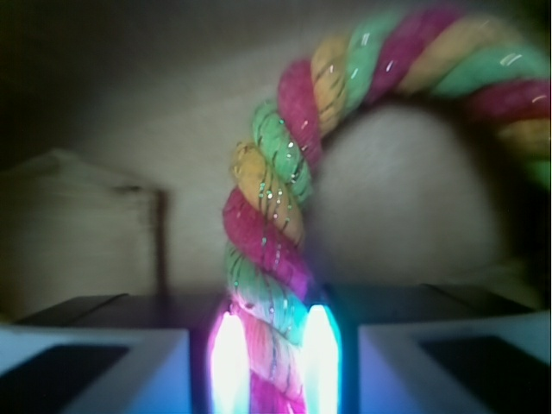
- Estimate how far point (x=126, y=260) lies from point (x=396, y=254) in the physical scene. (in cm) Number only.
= 7.8
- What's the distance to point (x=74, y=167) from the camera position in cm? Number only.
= 8.5
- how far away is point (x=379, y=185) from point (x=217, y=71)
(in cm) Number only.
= 5.6
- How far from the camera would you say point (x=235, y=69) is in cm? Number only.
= 8.0
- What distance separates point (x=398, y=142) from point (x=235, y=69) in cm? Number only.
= 5.0
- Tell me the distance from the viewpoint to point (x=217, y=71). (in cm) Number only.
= 8.0
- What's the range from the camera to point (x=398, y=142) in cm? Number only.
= 7.9
